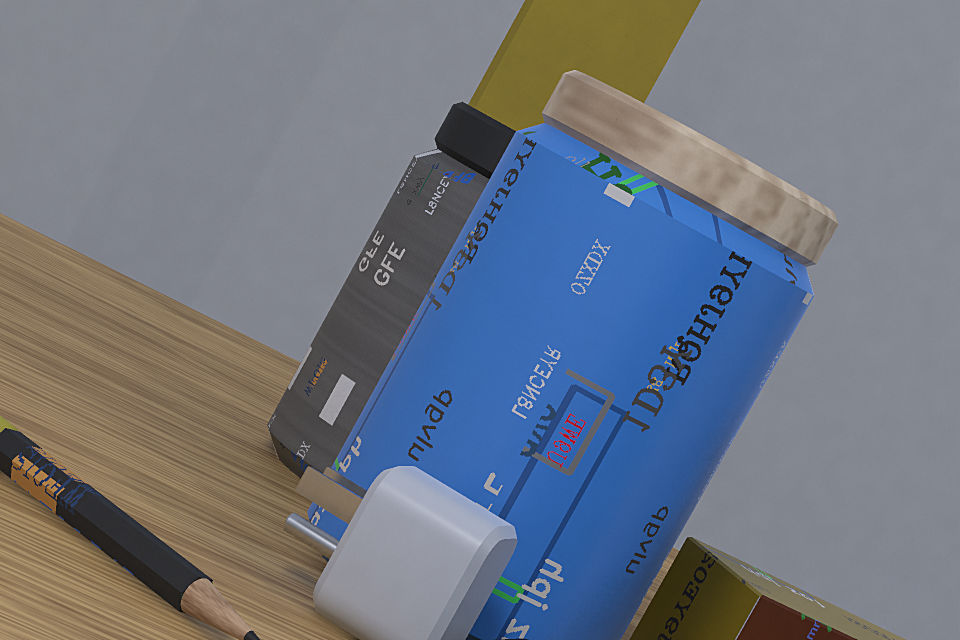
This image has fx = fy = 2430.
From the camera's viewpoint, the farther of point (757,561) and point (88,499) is point (757,561).
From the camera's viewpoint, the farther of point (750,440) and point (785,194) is point (750,440).
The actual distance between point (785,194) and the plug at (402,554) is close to 12.6 cm.
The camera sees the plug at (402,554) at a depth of 52.2 cm.
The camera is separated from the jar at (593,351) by 56.0 cm.
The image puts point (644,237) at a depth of 55.8 cm.
